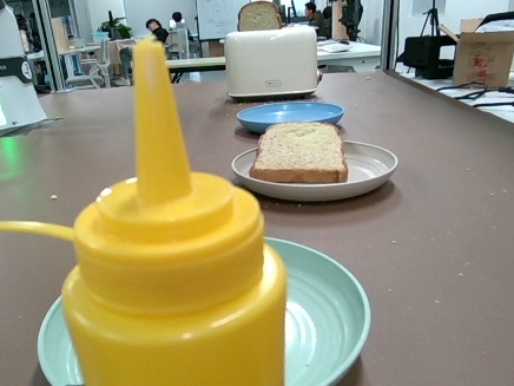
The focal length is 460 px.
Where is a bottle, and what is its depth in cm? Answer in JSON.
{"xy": [173, 293], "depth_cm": 7.7}
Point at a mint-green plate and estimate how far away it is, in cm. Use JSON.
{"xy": [328, 312], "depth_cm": 29.5}
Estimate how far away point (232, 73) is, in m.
1.14
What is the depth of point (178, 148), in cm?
8.6
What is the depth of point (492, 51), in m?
1.13
